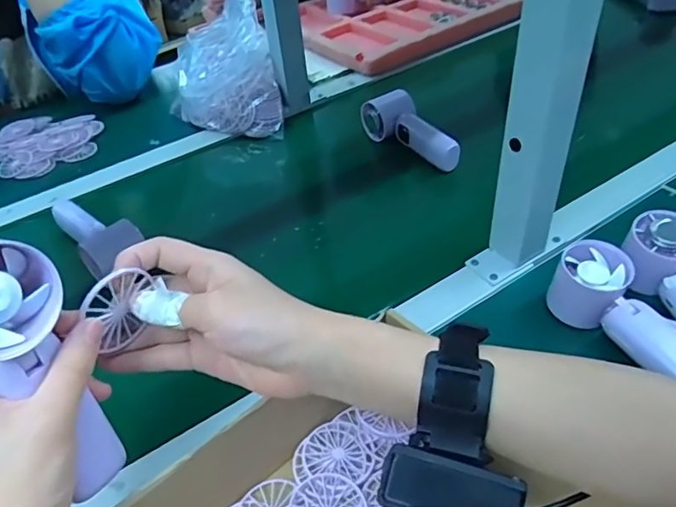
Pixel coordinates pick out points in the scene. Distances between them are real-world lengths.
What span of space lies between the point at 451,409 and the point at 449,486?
0.127 feet

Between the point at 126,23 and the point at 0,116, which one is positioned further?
the point at 0,116

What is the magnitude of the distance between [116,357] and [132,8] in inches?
28.70

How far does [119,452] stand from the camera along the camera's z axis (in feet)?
1.01

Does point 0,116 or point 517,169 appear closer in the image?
point 517,169

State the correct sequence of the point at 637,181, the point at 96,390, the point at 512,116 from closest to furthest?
the point at 96,390
the point at 512,116
the point at 637,181

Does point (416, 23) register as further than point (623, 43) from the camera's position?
No

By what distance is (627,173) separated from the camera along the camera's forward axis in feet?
3.21

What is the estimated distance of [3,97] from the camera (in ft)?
2.92

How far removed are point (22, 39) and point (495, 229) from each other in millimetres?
811

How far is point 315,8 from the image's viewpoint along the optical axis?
1.01 metres

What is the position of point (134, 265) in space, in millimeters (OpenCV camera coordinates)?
(-116, 7, 302)

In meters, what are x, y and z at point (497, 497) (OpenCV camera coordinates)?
(0.080, 0.122, 0.271)

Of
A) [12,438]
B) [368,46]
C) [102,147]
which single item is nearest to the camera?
[12,438]

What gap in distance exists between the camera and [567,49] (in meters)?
0.36

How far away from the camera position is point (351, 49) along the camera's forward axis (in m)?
0.87

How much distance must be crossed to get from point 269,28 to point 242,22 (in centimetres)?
4.5

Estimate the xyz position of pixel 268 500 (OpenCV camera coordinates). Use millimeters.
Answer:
(-48, 169, 364)

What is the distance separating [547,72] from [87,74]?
2.266 feet

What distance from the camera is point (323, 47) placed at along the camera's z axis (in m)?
0.90

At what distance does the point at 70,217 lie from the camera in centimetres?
59.2

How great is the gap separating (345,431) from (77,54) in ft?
2.30

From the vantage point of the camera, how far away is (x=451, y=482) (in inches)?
10.76
